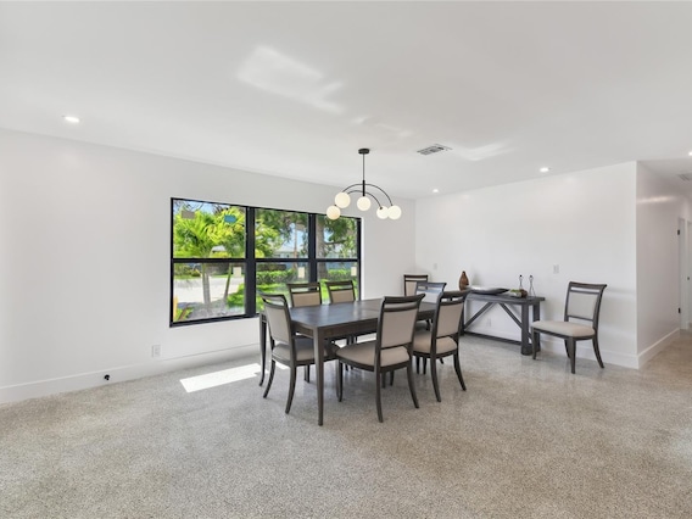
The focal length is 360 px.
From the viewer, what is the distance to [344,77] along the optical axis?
226 cm

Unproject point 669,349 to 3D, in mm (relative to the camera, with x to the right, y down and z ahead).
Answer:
(4462, 1234, 4780)

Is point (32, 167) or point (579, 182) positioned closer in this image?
point (32, 167)

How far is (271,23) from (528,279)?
185 inches

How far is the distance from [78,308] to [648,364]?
625cm

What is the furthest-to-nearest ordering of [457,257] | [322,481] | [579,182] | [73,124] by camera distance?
[457,257]
[579,182]
[73,124]
[322,481]

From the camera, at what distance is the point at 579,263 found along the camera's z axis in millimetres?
4548

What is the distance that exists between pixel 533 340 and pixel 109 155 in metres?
5.23

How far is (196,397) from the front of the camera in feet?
10.8

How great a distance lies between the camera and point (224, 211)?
461 cm

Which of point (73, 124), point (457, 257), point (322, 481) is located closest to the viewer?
point (322, 481)

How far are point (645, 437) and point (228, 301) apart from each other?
4285 millimetres

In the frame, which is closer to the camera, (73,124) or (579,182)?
(73,124)

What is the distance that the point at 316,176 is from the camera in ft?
16.1

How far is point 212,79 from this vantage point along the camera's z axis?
2.32 meters

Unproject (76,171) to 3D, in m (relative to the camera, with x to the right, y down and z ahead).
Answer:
(-2.61, -0.86, 3.56)

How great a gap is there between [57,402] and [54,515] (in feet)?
5.78

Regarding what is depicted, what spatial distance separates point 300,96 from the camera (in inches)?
99.4

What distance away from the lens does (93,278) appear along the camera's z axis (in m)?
3.65

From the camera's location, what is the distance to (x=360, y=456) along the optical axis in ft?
7.58

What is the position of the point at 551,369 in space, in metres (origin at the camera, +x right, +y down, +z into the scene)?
(2.34, 1.26, 4.00)

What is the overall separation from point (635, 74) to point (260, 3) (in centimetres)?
226

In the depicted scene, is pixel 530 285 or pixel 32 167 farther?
pixel 530 285
